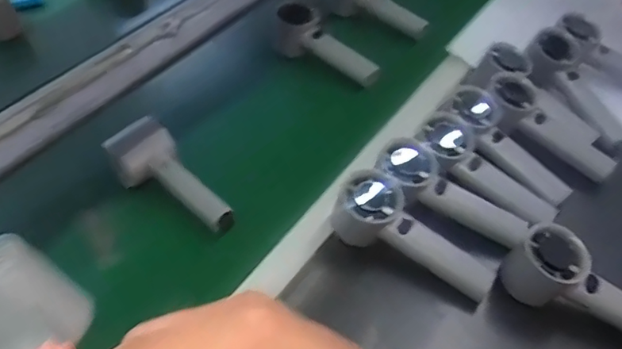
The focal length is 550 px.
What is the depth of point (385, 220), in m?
0.484
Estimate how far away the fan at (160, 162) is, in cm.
55.0
